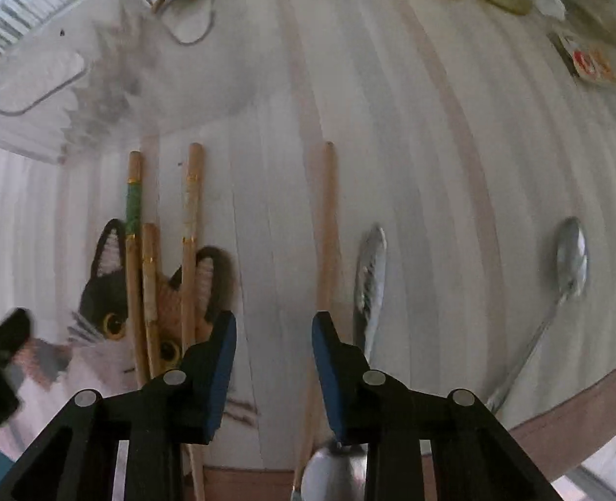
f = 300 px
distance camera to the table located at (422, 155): 12.6 cm
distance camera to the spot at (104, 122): 14.1 cm
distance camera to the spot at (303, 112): 13.2 cm
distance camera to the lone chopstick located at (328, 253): 12.3 cm
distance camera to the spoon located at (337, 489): 10.5 cm
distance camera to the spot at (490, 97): 12.9 cm
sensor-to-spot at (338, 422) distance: 6.9 cm
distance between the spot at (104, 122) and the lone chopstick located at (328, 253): 15.3 cm
